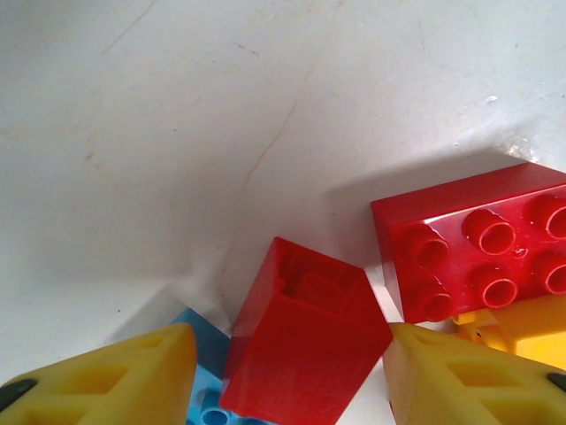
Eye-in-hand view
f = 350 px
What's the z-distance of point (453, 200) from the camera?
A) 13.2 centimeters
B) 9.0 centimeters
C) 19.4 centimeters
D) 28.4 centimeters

B

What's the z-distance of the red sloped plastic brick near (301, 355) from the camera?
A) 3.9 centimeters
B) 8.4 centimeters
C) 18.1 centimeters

B

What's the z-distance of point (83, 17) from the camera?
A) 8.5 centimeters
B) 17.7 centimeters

A

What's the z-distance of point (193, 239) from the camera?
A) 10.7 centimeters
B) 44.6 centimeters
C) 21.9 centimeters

A

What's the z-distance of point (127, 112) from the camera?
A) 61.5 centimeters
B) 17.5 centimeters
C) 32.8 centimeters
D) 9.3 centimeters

D

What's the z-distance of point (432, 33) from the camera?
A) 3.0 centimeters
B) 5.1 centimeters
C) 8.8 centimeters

C

